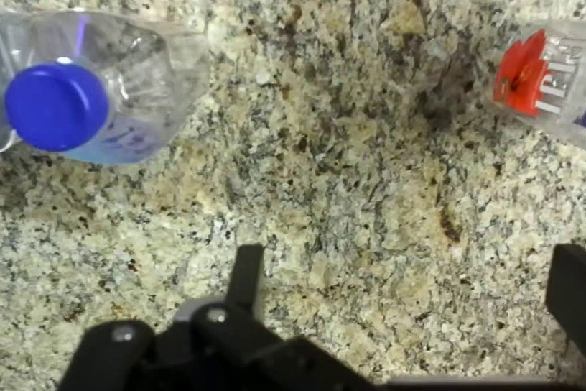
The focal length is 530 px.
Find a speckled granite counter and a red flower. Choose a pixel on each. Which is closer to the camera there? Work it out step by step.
Speckled granite counter: at (337, 192), depth ≈ 38.4 cm
Red flower: at (523, 75), depth ≈ 30.4 cm
Compare the depths: 30.4 < 38.4
Closer: red flower
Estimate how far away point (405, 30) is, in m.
0.35
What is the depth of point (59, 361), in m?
0.42
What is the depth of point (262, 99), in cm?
35.8
